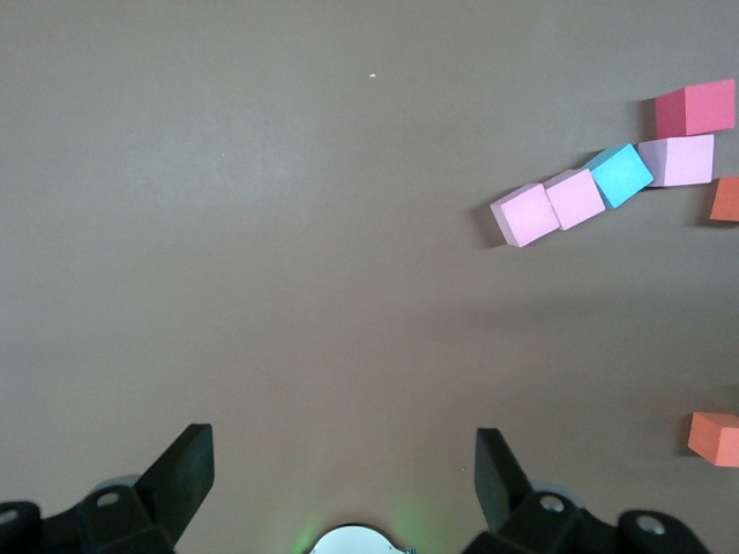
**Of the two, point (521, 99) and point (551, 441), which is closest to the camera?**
Point (521, 99).

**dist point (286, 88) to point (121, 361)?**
48.1 cm.

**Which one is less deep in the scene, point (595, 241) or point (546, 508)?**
Point (546, 508).

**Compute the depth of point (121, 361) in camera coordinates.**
68.9 cm.

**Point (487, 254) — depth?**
65.5 cm.

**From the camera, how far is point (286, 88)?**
61.3 cm.

